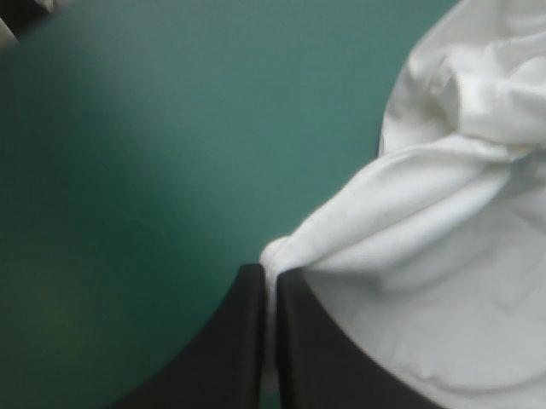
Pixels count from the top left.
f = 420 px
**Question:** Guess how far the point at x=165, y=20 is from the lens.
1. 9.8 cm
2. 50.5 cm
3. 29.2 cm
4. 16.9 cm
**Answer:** 2

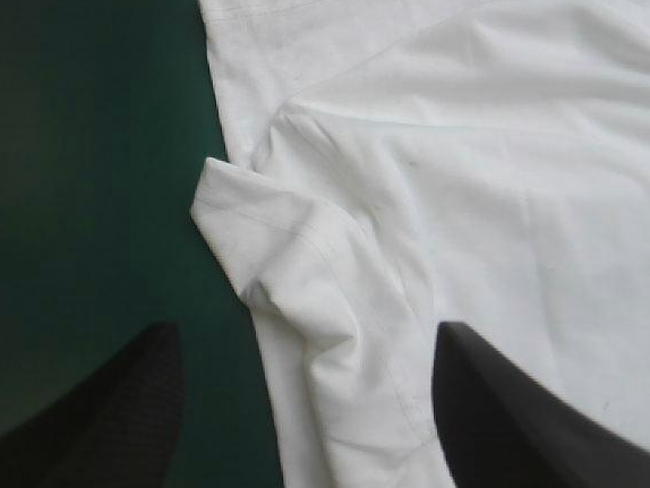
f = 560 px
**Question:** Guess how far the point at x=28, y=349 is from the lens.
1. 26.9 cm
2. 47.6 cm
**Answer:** 1

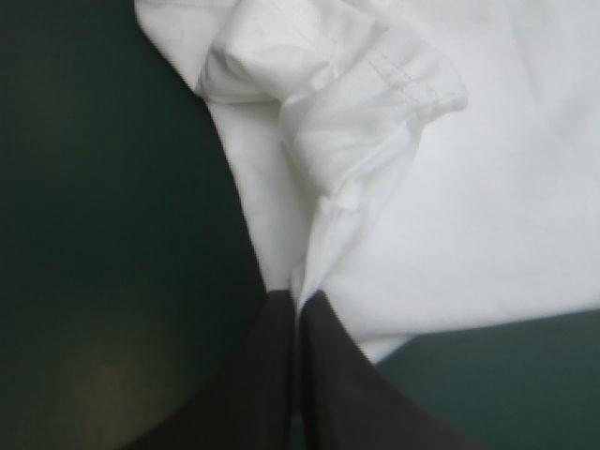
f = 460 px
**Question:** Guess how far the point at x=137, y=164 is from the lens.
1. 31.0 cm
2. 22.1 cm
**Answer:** 2

